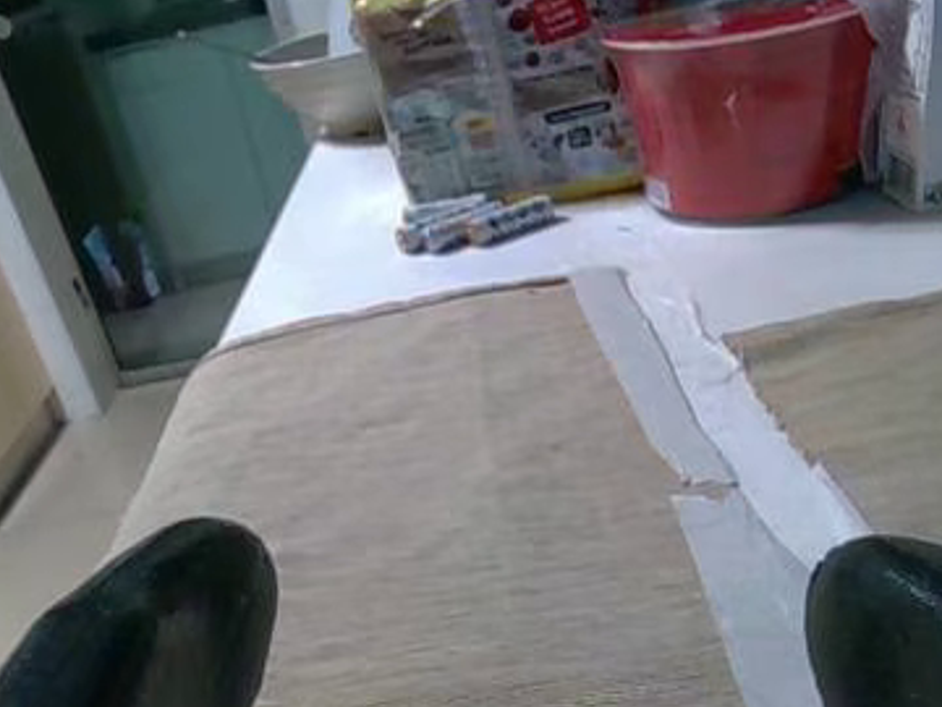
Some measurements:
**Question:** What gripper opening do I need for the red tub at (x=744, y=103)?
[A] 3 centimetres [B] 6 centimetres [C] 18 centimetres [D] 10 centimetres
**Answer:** [D] 10 centimetres

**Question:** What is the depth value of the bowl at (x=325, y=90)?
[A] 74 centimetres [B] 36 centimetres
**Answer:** [A] 74 centimetres

